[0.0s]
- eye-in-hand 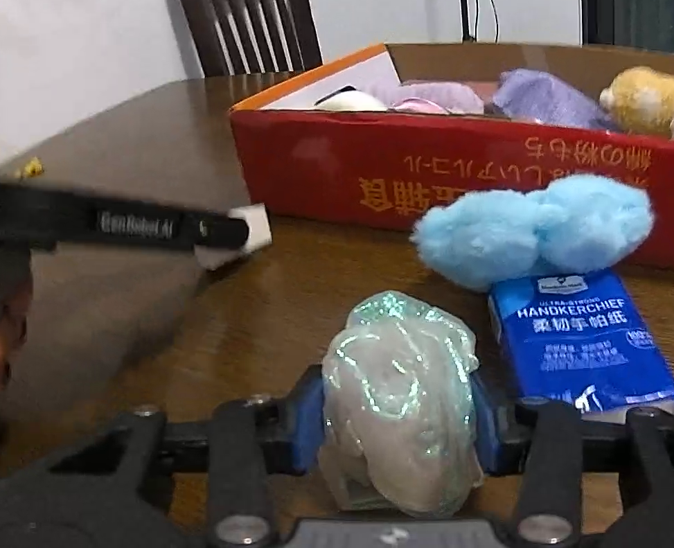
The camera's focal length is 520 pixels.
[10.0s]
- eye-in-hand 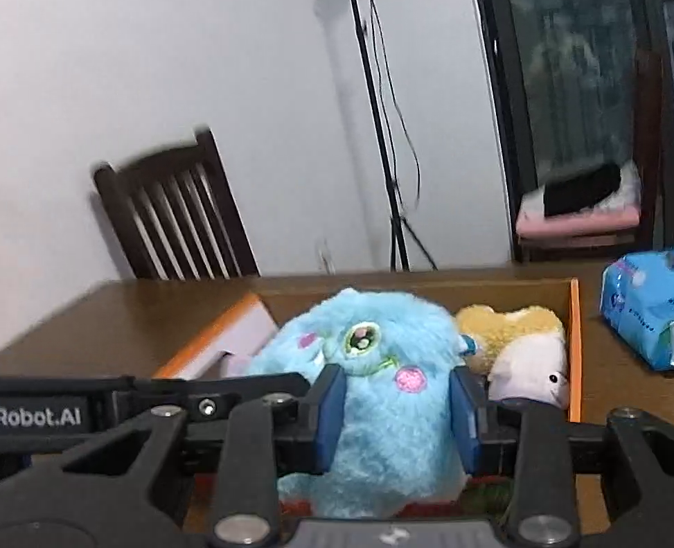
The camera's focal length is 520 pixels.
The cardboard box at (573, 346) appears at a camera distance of 0.309 metres.
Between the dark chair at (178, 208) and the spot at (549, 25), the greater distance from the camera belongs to the spot at (549, 25).
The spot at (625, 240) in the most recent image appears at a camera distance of 1.348 metres.
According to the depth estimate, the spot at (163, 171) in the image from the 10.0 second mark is 1.098 metres from the camera.
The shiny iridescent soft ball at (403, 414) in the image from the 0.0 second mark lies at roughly 0.119 metres from the camera.
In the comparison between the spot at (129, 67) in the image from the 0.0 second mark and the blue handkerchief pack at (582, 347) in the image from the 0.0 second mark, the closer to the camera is the blue handkerchief pack at (582, 347) in the image from the 0.0 second mark.
